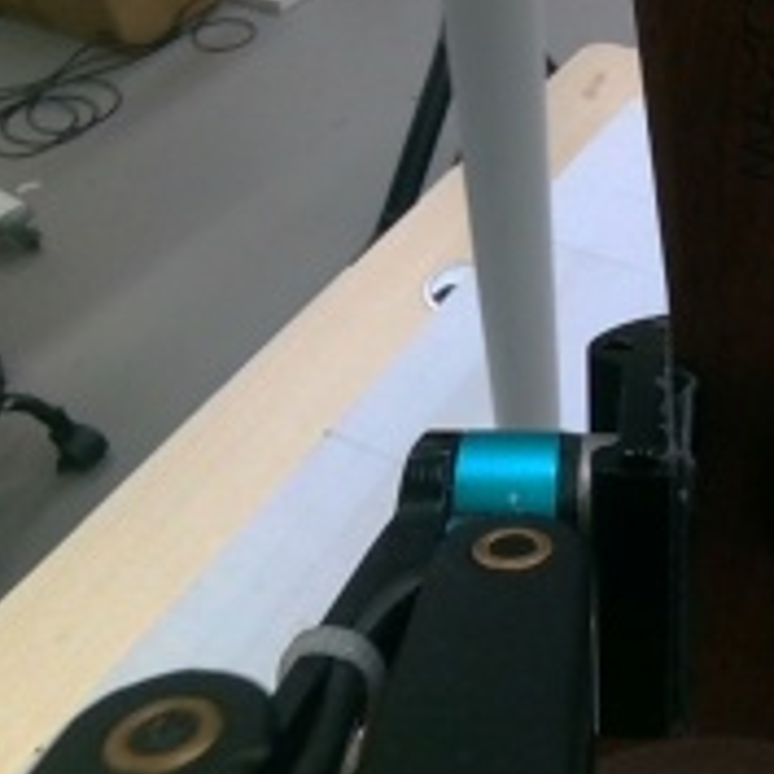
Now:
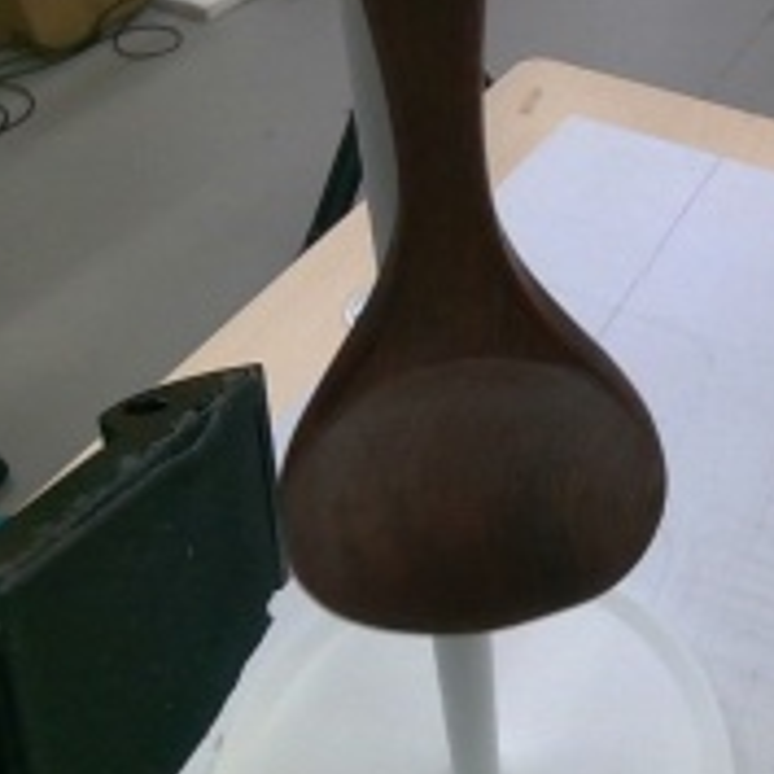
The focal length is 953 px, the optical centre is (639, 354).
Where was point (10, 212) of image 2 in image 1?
[102, 202]
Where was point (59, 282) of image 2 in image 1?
[148, 267]
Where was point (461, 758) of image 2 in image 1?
hidden
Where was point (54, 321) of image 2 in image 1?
[145, 305]
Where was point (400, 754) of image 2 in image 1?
hidden
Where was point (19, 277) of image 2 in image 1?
[112, 264]
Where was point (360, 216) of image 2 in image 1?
[436, 199]
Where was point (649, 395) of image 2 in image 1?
hidden
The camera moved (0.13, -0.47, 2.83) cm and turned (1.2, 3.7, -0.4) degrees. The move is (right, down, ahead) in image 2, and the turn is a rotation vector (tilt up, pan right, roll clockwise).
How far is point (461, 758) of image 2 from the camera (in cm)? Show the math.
Match in image 1: hidden, so can't triangulate
Depth ≈ 35.5 cm
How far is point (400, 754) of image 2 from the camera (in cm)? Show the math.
Match in image 1: hidden, so can't triangulate
Depth ≈ 38.5 cm
